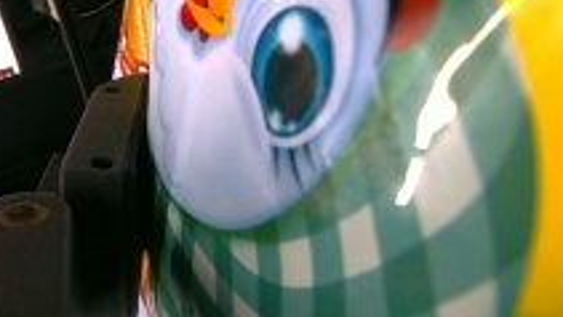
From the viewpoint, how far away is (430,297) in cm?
5.7

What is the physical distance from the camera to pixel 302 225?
0.223 feet

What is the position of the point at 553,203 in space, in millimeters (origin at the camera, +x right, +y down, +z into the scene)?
(21, 3, 49)

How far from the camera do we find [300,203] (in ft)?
0.223

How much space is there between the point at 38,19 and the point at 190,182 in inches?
66.73

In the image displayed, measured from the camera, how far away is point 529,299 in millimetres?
52

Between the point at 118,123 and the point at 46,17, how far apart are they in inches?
66.27

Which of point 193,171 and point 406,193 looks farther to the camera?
point 193,171

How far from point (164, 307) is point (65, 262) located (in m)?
0.027

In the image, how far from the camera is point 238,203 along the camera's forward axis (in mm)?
77

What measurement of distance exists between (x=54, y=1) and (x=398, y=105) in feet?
3.725

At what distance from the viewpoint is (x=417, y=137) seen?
5.6 cm

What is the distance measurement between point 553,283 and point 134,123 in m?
0.076

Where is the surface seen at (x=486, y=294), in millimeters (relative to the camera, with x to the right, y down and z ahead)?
(18, 12, 54)

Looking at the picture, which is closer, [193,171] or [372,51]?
[372,51]

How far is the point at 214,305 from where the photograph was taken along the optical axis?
8.3 cm

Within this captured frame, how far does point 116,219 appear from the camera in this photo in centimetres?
9.2

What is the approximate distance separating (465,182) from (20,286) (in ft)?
0.170

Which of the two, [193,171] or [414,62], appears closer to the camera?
[414,62]

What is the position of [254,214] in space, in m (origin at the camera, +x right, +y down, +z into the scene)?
(-0.004, 0.007, 0.074)

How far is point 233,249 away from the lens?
0.257ft
